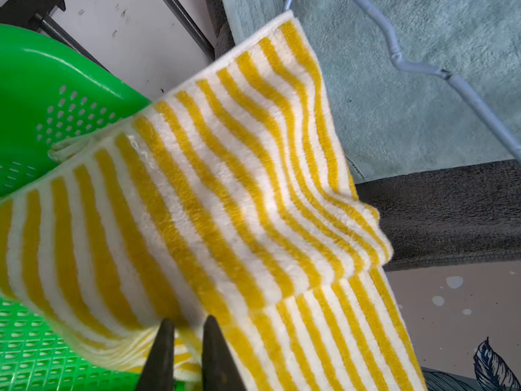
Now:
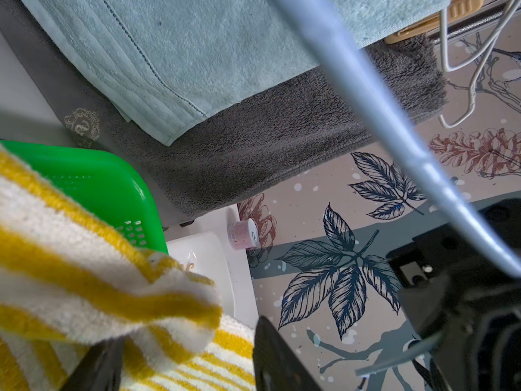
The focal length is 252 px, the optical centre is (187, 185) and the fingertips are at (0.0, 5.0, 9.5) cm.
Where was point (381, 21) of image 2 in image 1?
out of view
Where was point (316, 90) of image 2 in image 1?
[503, 183]
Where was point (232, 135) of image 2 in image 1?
[387, 202]
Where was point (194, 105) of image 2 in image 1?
[357, 167]
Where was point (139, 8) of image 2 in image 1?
[334, 88]
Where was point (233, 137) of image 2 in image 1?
[388, 204]
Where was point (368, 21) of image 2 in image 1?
out of view
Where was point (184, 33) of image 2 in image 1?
[370, 110]
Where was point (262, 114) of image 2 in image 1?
[428, 192]
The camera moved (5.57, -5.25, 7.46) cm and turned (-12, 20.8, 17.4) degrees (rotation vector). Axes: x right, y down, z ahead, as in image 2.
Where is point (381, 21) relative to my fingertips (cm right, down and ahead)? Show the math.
Same point in image 1: out of view, so can't triangulate
Depth ~ 18.5 cm
Right of the camera ~ 14.3 cm
Down from the camera ~ -11.3 cm
Offset = (right, down, depth) - fingertips = (14.3, -11.3, 18.5) - (0.0, 5.0, 9.5) = (14.3, -16.3, 9.0) cm
Would the fingertips close on that exact spot? no
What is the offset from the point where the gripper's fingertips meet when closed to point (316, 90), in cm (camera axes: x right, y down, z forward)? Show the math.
Same point in image 1: (503, 183)
Lens distortion: small, but non-square pixels can throw off triangulation
Depth ~ 24.7 cm
Right of the camera ~ 12.6 cm
Down from the camera ~ -8.7 cm
Offset = (right, down, depth) - fingertips = (12.6, -8.7, 24.7) - (0.0, 5.0, 9.5) = (12.6, -13.7, 15.2) cm
Would the fingertips close on that exact spot? no
